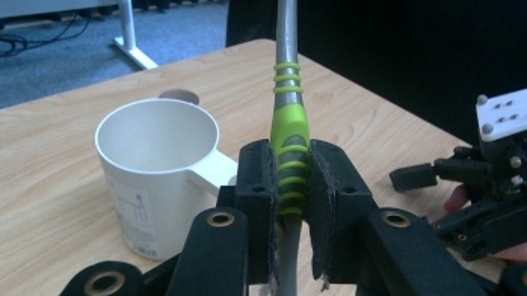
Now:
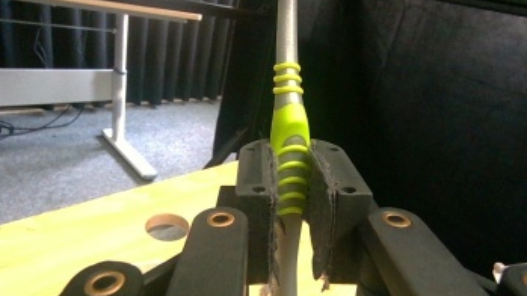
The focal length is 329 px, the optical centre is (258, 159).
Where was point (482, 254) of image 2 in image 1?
hidden
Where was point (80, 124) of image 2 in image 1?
[91, 34]
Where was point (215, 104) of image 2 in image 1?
[225, 5]
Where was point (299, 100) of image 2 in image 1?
moved
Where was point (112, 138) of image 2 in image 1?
[124, 46]
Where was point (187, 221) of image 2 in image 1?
[197, 95]
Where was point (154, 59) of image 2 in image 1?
out of view
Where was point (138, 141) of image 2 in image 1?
[150, 48]
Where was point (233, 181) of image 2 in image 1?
[240, 61]
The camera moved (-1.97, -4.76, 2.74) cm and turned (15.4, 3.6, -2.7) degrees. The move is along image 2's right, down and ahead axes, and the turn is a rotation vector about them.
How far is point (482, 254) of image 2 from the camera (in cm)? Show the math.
Match in image 1: hidden, so can't triangulate
Depth by eye ≈ 107.8 cm
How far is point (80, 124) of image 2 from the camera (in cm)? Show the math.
Match in image 1: (91, 34)
Lens distortion: small
With the camera's turn undone = (91, 34) rotated by (-15.4, -3.6, 2.7) degrees = (80, 118)
Shift in y = 118 - 124 = -6 px, too small to triangulate
Depth by eye ≈ 197.8 cm
